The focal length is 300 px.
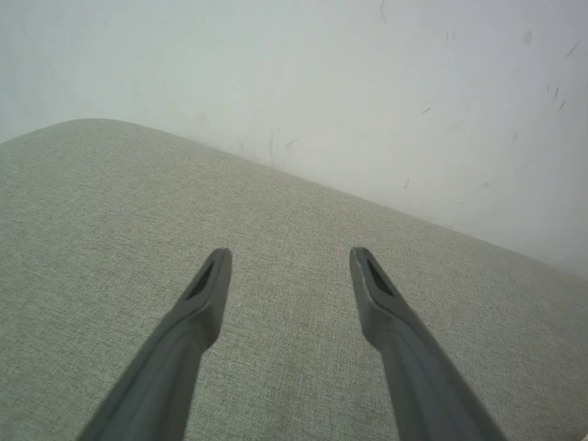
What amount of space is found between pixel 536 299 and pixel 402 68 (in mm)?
362

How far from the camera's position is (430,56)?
0.43 m

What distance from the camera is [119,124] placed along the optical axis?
469mm

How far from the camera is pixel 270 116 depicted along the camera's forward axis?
547 millimetres

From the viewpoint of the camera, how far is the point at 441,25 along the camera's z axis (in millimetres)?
408

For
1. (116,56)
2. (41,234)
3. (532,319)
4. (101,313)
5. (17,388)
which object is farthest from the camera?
(116,56)

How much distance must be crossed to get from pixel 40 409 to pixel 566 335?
0.43m

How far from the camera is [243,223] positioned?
0.31m

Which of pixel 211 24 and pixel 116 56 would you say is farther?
pixel 116 56

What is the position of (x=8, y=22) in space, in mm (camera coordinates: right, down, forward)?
(-561, -387, 562)

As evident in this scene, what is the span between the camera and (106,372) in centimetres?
18.0

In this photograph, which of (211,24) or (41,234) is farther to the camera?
(211,24)

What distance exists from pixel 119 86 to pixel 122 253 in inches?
19.22

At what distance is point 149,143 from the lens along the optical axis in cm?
42.1

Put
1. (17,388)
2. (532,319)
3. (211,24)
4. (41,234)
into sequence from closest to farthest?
1. (17,388)
2. (41,234)
3. (532,319)
4. (211,24)

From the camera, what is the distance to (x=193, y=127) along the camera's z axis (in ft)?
1.96

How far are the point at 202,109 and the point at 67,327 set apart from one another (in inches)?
18.44

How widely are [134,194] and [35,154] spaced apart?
0.15m

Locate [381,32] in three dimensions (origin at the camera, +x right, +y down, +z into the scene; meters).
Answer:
(0.129, -0.277, 0.432)

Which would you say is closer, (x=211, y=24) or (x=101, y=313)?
(x=101, y=313)

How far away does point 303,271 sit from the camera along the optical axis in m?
0.27

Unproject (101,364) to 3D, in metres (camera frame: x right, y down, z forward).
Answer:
(-0.115, 0.086, 0.183)

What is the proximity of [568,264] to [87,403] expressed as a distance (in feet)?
2.47
